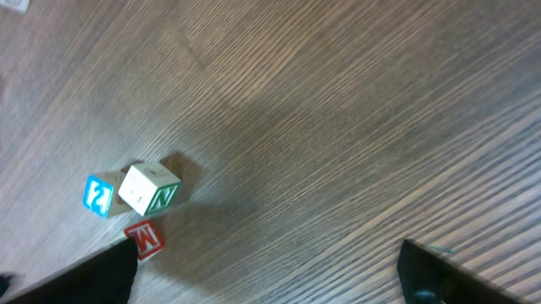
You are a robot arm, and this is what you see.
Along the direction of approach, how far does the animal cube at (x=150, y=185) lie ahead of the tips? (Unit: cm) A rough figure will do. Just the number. 10
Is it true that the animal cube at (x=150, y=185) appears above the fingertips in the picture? yes
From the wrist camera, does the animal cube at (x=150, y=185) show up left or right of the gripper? left
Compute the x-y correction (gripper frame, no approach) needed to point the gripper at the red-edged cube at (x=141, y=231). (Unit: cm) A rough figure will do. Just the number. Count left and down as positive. 11, 9
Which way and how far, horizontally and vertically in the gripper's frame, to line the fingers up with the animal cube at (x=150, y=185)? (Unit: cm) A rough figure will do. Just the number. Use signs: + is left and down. 9, 4
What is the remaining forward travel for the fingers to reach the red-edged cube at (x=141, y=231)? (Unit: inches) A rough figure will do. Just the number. 5
